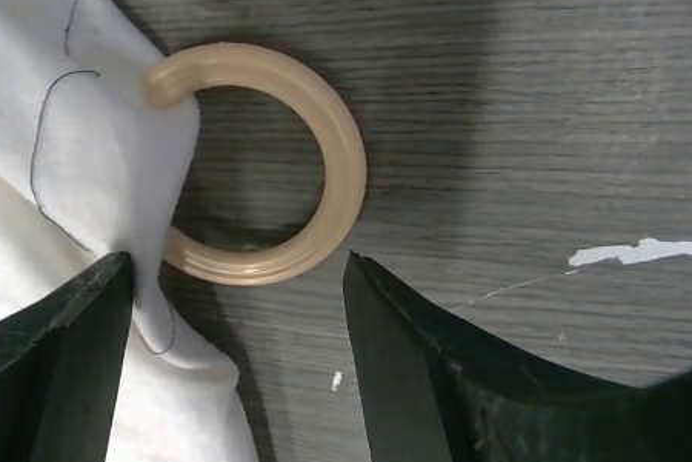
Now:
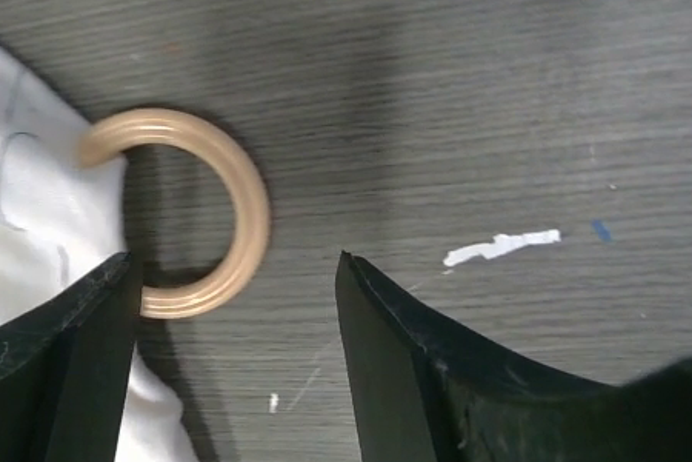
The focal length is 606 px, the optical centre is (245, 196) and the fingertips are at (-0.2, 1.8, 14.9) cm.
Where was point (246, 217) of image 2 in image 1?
[336, 183]
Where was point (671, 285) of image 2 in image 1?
out of view
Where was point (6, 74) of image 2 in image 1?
out of view
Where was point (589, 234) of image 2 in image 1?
out of view
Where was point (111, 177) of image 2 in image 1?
[180, 123]
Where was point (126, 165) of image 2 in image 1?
[201, 108]
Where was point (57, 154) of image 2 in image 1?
[118, 91]
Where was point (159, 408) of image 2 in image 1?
[213, 376]
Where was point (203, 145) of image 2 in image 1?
[297, 94]
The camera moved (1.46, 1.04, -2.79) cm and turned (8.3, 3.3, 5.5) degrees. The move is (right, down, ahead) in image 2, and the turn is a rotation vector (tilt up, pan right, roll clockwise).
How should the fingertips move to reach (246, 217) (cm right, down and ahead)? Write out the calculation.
Match in image 1: (336, 183)
Lens distortion: small
With the camera's turn undone = (336, 183) rotated by (-8.3, -3.3, -5.5) degrees = (304, 264)
Disparity in x = 304 - 246 = 58 px
Pixels from centre = 304 - 245 = 59 px
Depth = (focal length * move right - pixels from centre * move ahead) / disparity = (606 * 1.46 - 59 * (-2.79)) / 58 = (884.76 - (-164.61)) / 58 = 1049.37 / 58 = 18.1 cm
Right of the camera = (x - centre x) * depth / focal length = (246 - 245) * 18.1 / 606 = 0.0 cm
Down from the camera = (y - centre y) * depth / focal length = (217 - 196) * 18.1 / 606 = 0.6 cm
From the fingertips = (right, down, depth) - fingertips = (0.0, 0.6, 18.1) - (-0.2, 1.8, 14.9) = (0.2, -1.2, 3.2) cm
Is that point where the fingertips would close? no
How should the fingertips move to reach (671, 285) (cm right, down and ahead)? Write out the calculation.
Match in image 1: out of view, so can't triangulate
Depth ~ 16.2 cm
Right of the camera = (x - centre x) * depth / focal length = (671 - 245) * 16.2 / 606 = 11.4 cm
Down from the camera = (y - centre y) * depth / focal length = (285 - 196) * 16.2 / 606 = 2.4 cm
From the fingertips = (right, down, depth) - fingertips = (11.4, 2.4, 16.2) - (-0.2, 1.8, 14.9) = (11.6, 0.6, 1.3) cm
Is that point where the fingertips would close? no
